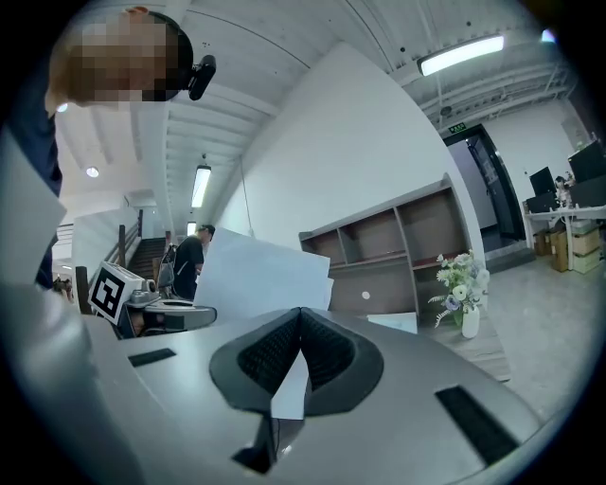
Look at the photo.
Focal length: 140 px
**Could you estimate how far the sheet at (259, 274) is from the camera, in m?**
Roughly 0.22m.

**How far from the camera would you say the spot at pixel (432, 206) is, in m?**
Roughly 0.53m.

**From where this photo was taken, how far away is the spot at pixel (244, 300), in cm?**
Roughly 21cm.

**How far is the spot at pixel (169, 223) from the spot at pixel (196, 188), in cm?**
Roughly 250cm.

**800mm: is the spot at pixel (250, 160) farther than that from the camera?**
Yes.

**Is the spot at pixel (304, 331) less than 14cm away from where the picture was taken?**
Yes.

